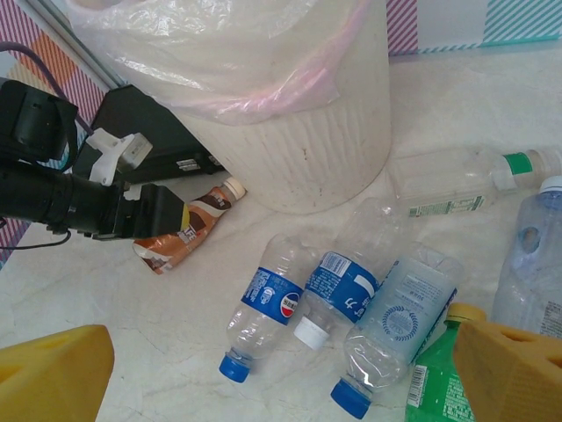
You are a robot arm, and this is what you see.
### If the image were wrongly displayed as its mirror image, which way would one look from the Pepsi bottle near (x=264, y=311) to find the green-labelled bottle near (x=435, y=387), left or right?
Left.

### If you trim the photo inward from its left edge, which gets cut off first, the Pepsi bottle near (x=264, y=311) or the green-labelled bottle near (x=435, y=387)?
The Pepsi bottle.

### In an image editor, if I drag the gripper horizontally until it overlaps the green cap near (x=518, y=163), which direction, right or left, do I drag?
Right.

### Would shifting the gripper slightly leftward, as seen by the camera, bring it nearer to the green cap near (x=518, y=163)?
No.

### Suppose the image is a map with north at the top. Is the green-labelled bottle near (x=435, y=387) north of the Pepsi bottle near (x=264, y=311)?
No.

